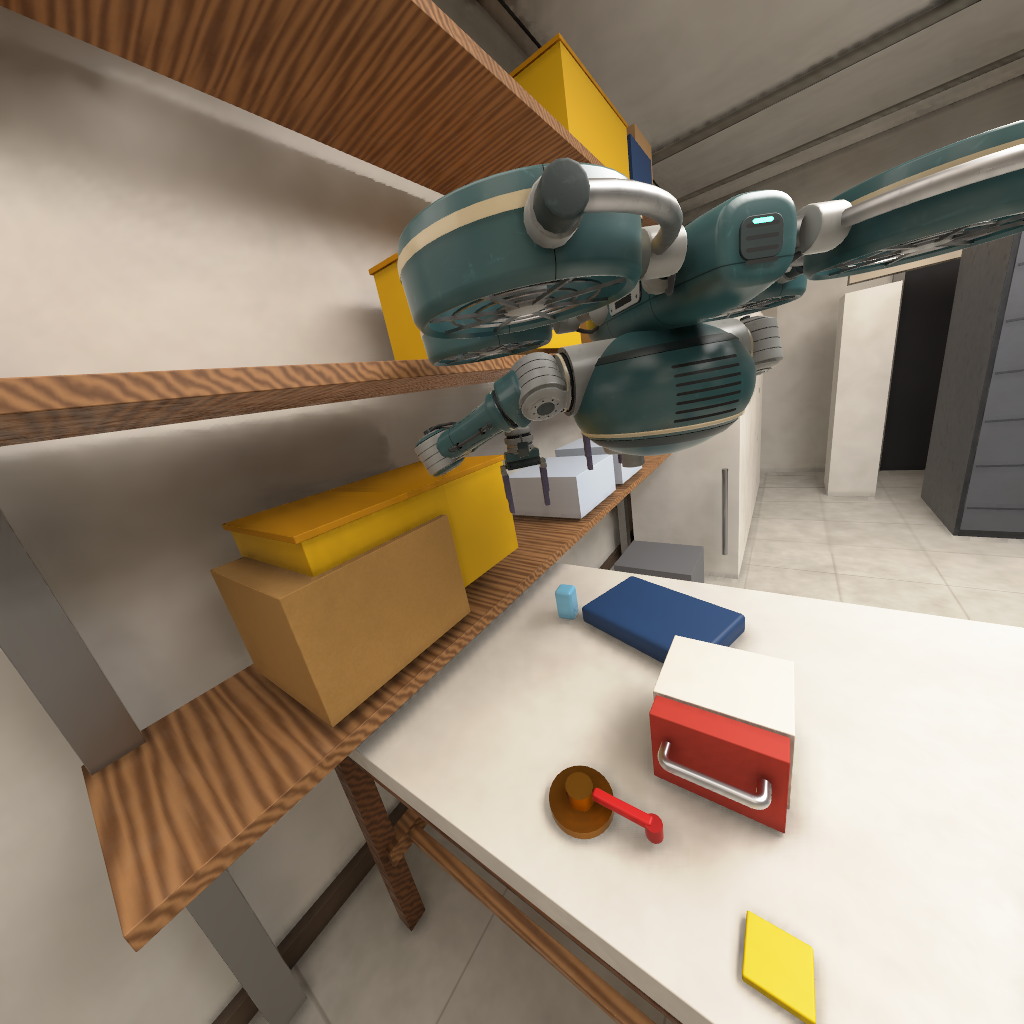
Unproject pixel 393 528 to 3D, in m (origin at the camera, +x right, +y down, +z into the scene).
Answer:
(-0.260, 0.036, 0.806)

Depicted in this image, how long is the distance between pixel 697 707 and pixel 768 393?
203.59 inches

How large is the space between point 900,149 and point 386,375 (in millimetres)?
5505

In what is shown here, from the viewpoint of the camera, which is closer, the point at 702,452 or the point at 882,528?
the point at 702,452

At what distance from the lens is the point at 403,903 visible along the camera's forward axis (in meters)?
1.124

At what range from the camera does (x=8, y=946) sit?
0.719 m

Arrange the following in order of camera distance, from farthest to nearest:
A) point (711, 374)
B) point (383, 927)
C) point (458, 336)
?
point (383, 927) > point (711, 374) > point (458, 336)

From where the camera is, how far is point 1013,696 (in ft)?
2.020

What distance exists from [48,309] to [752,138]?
4.664 m

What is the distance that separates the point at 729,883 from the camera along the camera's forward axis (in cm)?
45.9

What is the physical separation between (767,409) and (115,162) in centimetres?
552.6

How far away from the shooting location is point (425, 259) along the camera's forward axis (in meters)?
0.300

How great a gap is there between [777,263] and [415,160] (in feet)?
4.374

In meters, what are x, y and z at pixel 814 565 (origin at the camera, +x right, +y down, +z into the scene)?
(2.175, 0.385, 2.642)

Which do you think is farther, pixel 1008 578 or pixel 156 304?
pixel 1008 578

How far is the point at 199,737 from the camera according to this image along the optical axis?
0.749m

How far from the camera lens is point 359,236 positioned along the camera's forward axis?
1.239 metres

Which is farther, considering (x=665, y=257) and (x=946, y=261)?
(x=946, y=261)

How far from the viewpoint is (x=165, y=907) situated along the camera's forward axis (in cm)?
48.5

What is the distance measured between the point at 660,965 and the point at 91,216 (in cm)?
156.9

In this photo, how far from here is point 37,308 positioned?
0.716 meters

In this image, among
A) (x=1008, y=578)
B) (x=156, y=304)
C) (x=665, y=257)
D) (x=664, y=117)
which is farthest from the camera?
(x=664, y=117)

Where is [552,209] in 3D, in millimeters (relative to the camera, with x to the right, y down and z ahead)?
(26, -193, 234)
